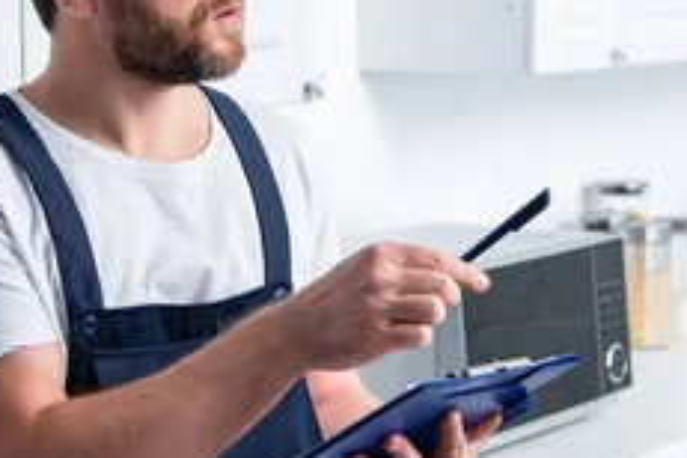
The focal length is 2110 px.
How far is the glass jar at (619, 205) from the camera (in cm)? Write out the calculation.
Edge pixels: (581, 205), (650, 205)
Real size ≈ 12.8 cm
Apparent size = 650 - 581 = 69 px
Depth = focal length · real size / apparent size = 2110 · 12.8 / 69 = 391.4 cm
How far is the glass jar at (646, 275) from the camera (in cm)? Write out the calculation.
Edge pixels: (643, 218), (654, 349)
Real size ≈ 23.5 cm
Apparent size = √((654 - 643)² + (349 - 218)²) = 131 px
Depth = focal length · real size / apparent size = 2110 · 23.5 / 131 = 378.5 cm
